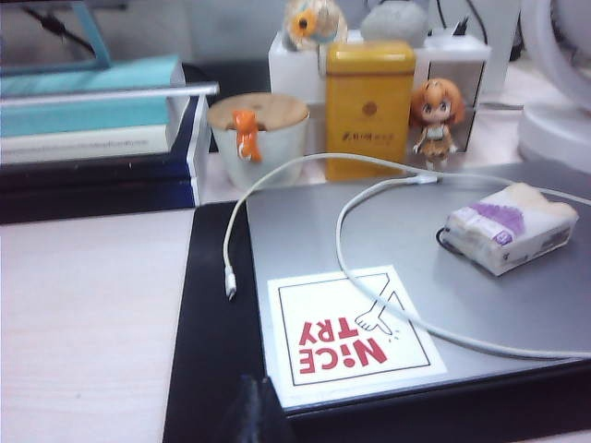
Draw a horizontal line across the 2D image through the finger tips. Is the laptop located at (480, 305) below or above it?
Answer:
Above.
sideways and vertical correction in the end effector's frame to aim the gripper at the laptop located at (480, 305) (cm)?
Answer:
Right 12.0 centimetres and down 10.4 centimetres.
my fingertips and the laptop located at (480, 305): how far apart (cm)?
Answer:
About 21.3 centimetres.
